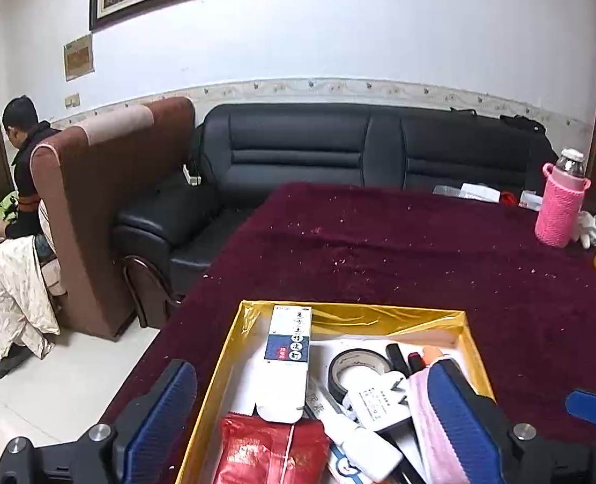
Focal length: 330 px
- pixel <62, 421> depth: 90.4 cm
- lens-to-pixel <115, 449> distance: 6.3 cm
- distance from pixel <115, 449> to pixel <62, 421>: 137.5 cm
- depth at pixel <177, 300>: 127.8 cm
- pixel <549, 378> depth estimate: 25.2 cm
